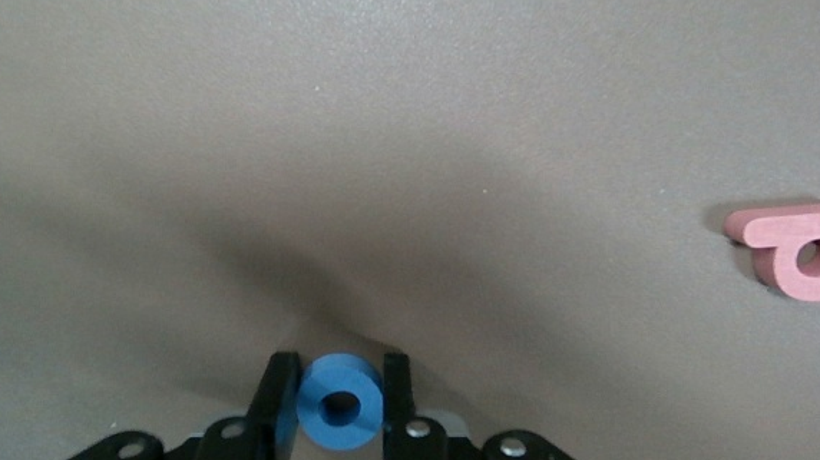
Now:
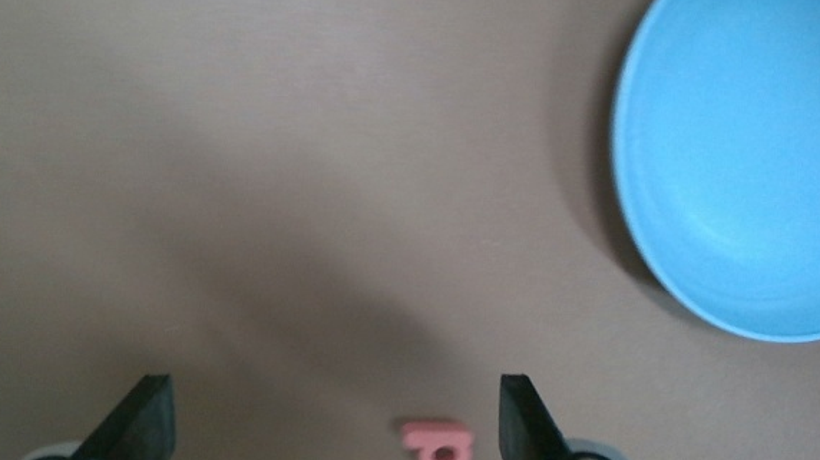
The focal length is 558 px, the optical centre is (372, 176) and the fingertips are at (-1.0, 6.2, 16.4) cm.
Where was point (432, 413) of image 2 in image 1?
[780, 193]
